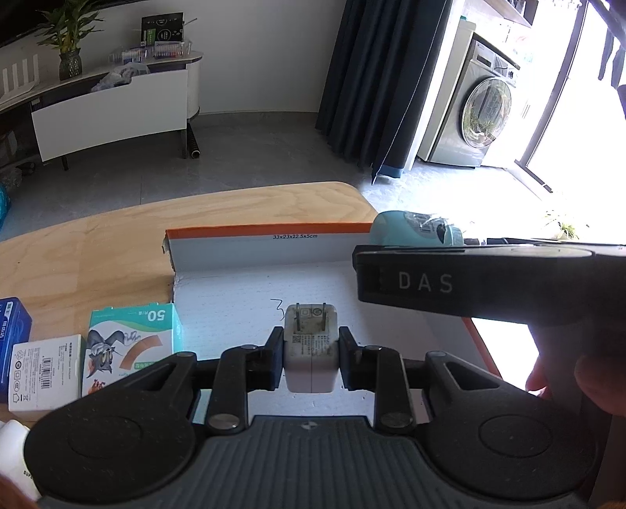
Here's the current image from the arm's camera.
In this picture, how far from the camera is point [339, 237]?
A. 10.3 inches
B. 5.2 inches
A
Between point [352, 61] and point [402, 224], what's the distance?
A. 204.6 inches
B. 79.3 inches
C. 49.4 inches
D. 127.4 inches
C
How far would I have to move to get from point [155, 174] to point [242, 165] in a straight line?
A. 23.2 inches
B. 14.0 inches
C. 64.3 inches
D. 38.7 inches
B
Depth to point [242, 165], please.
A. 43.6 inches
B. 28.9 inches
A
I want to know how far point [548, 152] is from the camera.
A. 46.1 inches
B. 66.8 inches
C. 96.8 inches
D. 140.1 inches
B
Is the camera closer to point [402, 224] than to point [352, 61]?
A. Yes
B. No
A
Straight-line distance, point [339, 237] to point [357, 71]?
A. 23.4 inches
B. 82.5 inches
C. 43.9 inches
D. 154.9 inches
C
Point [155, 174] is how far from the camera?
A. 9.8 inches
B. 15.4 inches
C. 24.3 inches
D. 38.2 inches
D
